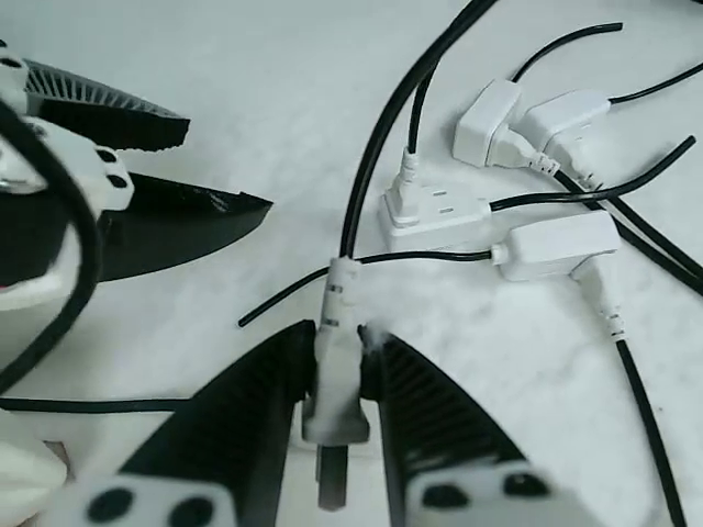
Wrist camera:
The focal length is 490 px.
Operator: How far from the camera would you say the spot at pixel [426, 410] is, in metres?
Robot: Approx. 0.100m
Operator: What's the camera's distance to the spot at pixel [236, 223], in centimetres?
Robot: Approx. 16.5cm
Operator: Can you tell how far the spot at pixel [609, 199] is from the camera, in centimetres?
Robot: Approx. 25.9cm
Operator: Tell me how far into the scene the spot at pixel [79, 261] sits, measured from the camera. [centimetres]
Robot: Approx. 12.9cm
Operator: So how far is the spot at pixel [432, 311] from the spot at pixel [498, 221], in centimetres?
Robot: Approx. 6.6cm
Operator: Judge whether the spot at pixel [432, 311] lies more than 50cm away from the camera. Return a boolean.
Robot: False
